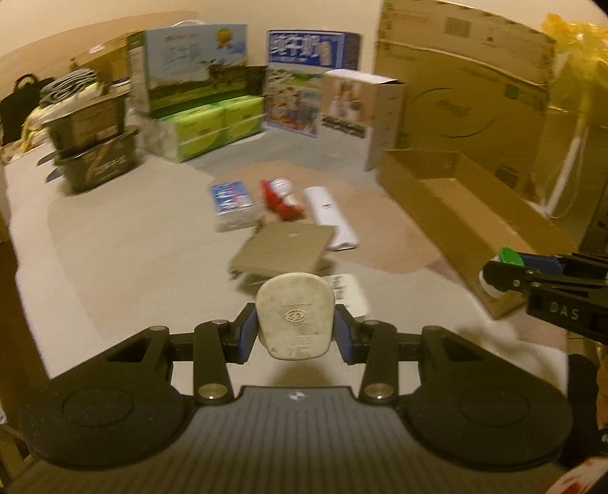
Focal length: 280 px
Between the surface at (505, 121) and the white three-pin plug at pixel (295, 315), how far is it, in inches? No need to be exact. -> 23 inches
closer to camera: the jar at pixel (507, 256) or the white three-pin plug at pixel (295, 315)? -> The white three-pin plug
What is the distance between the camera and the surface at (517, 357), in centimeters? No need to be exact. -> 23 centimeters
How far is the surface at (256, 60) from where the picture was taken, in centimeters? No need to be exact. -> 132 centimeters
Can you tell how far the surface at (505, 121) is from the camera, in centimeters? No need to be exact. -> 42 centimeters
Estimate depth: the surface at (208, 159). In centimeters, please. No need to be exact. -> 56 centimeters
